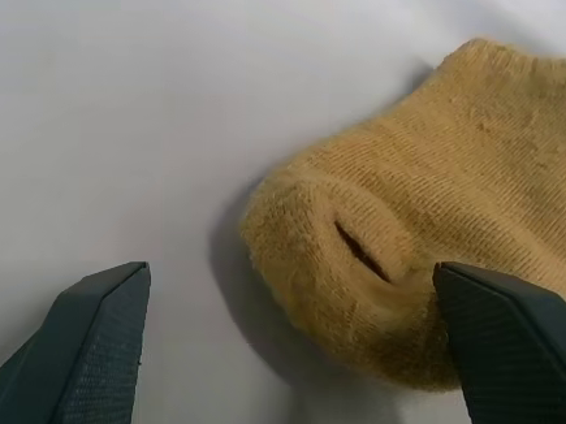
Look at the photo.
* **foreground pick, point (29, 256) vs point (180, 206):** point (29, 256)
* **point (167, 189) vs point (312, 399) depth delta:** 26 mm
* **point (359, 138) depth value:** 152 mm
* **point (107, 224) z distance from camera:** 114 mm
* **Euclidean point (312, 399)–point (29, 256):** 65 mm
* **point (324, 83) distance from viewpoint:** 183 mm
